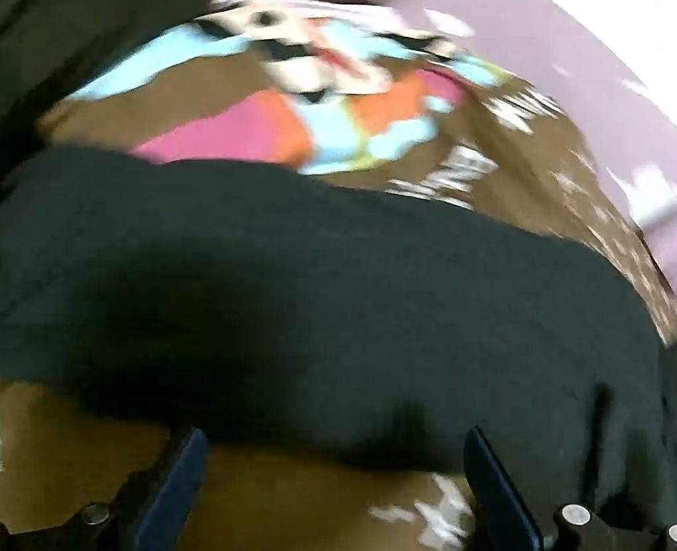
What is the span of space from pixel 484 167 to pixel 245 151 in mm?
259

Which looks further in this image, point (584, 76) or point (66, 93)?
point (584, 76)

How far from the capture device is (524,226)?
1.038 feet

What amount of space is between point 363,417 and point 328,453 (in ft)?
0.062

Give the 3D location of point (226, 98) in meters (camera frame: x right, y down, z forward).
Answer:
(-0.074, -0.121, 0.248)

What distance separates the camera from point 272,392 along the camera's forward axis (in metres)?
0.132

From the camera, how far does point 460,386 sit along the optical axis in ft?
0.515

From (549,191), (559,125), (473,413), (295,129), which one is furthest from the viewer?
(559,125)

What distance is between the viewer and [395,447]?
0.134 meters

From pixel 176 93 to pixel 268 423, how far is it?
0.212m

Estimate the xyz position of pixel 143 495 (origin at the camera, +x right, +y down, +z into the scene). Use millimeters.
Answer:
(-43, 47, 72)

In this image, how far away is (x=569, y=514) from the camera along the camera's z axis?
6.4 cm

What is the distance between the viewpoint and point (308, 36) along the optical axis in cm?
37.4

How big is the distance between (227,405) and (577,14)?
113.7 centimetres

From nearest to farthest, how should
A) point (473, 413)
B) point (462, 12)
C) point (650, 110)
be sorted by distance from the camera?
1. point (473, 413)
2. point (650, 110)
3. point (462, 12)

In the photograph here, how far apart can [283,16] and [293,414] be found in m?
0.401

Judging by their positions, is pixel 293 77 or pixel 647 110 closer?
pixel 293 77

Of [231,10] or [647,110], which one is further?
[647,110]

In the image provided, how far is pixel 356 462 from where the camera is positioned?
127mm

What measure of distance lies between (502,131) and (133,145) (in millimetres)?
471

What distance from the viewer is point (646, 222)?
0.844 meters

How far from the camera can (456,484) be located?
0.439 feet

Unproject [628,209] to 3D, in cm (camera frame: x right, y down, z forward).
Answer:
(77.1, -19.9, 87.8)
